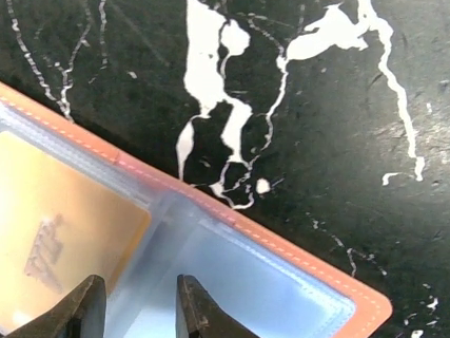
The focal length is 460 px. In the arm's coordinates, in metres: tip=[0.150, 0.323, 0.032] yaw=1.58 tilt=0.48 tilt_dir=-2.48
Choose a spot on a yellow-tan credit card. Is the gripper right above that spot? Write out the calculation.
Yellow-tan credit card: pixel (53, 229)
Spot straight below the gripper: (150, 264)
Error right in the image ~ -0.036 m
Error up in the image ~ 0.009 m
Image right, in the arm's axes = (cos(yaw), sin(yaw)) = (cos(1.58), sin(1.58)) = (-0.009, 1.000)
Image up, in the arm's axes = (-sin(yaw), cos(yaw)) = (-1.000, -0.009)
Move = error right * image right + error up * image up = -0.036 * (-0.009, 1.000) + 0.009 * (-1.000, -0.009) = (-0.009, -0.036) m
Target = tip + move = (0.150, 0.323) + (-0.009, -0.036) = (0.141, 0.287) m
Length of the move = sqrt((-0.009)**2 + (-0.036)**2) = 0.037 m
Lined up (within 0.02 m)? 0.037 >= 0.02, so no
